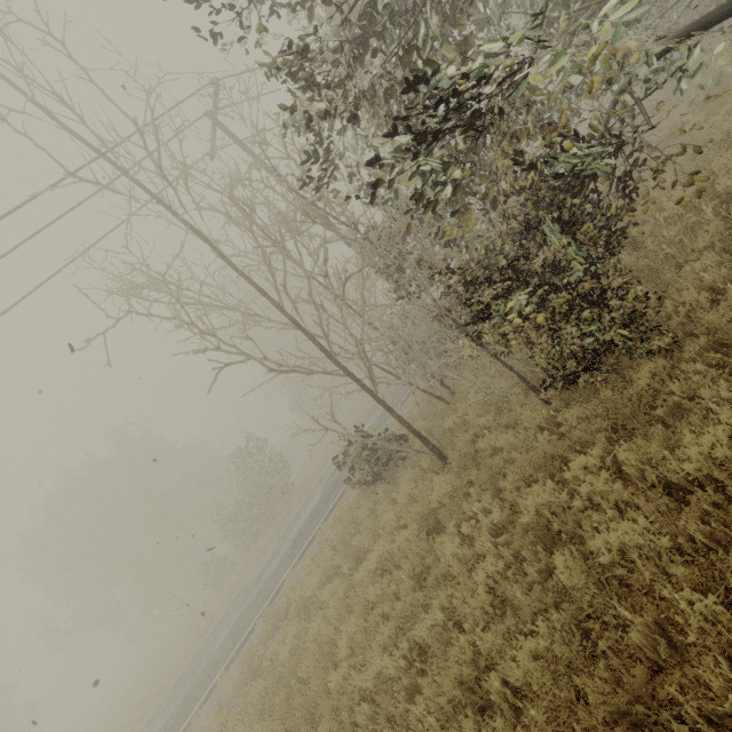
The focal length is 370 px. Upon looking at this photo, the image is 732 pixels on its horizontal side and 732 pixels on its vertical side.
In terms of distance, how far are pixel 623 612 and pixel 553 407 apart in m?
4.02

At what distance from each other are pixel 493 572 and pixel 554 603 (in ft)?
2.78

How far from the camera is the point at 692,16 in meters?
14.9

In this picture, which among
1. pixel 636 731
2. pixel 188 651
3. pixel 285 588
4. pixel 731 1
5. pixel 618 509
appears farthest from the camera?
pixel 188 651

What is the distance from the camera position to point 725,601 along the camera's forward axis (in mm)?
2834

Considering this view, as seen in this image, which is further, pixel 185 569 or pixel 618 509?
pixel 185 569

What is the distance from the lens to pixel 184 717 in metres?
11.9

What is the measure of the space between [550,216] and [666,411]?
3133mm

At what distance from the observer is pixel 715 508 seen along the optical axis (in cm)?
359

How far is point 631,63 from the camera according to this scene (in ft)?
14.0

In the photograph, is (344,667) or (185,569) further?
(185,569)

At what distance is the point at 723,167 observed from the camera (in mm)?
7277

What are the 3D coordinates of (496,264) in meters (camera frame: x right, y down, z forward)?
(2.45, -1.89, 6.85)

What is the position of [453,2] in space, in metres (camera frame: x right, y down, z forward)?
(1.30, -5.38, 5.43)

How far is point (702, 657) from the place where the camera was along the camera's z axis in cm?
297

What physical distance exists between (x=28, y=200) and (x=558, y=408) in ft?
39.4

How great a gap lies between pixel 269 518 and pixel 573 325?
26.3 m

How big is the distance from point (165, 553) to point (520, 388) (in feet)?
107

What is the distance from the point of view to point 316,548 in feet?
43.9

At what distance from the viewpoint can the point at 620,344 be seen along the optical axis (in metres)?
4.81

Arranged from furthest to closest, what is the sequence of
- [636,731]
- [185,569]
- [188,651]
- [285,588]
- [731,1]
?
[185,569] > [188,651] > [285,588] > [731,1] > [636,731]

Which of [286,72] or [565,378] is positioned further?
[565,378]
